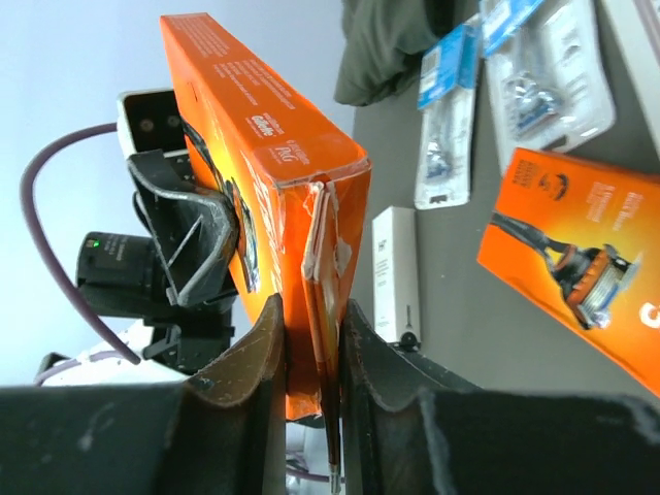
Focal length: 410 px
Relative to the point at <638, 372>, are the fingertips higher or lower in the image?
higher

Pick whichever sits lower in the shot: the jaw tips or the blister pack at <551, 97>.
the jaw tips

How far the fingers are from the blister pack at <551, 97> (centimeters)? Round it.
27

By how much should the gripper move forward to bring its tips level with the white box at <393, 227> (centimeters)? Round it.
26

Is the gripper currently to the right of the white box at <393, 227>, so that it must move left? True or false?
false

